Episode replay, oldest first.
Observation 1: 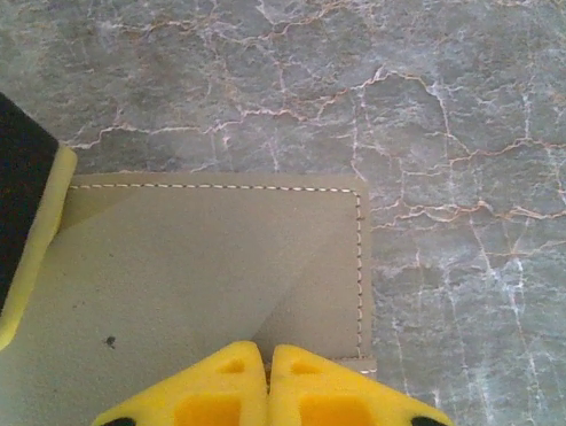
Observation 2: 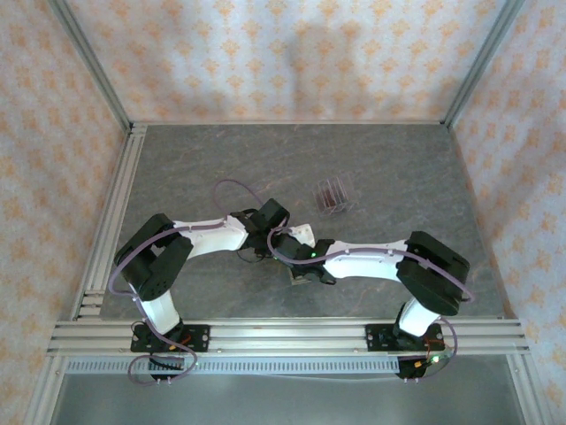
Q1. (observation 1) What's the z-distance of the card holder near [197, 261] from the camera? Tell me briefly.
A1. The depth is 10.6 cm.

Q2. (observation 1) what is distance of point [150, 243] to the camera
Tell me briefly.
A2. It's roughly 10.5 cm from the lens.

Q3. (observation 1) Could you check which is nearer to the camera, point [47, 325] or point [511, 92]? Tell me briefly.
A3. It looks like point [47, 325] is nearer.

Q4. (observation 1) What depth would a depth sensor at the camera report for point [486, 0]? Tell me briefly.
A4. I'd say 12.3 cm.

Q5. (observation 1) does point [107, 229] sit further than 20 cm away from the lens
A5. no

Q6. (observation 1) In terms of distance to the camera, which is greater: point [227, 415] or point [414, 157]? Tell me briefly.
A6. The farther one is point [414, 157].

